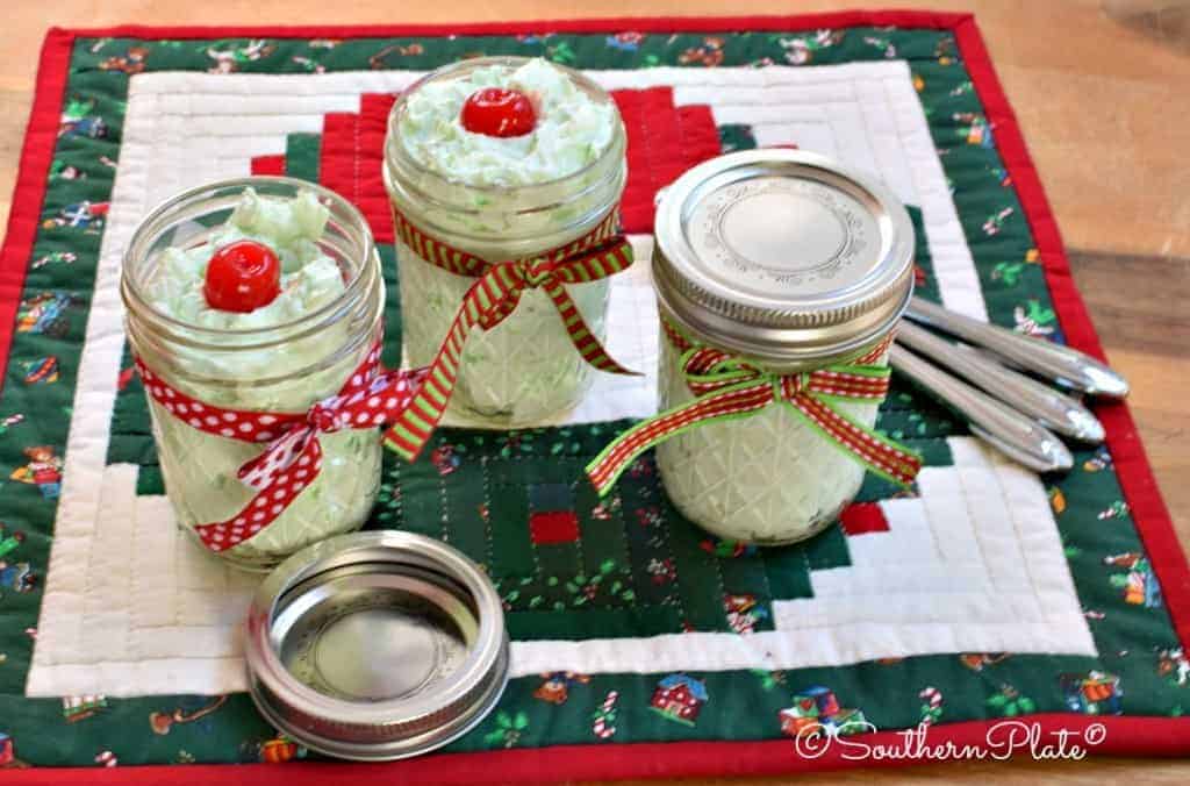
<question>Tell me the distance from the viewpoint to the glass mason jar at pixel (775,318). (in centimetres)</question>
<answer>58.2 centimetres.</answer>
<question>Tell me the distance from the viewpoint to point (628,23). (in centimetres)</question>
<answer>82.4 centimetres.</answer>
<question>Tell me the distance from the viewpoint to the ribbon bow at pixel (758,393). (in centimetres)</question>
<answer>59.7 centimetres.</answer>
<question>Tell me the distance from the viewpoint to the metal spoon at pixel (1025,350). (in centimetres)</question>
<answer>69.2 centimetres.</answer>
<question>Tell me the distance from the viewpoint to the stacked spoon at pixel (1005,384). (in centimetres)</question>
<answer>68.4 centimetres.</answer>
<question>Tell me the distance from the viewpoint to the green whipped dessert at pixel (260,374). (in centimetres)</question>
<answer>58.0 centimetres.</answer>
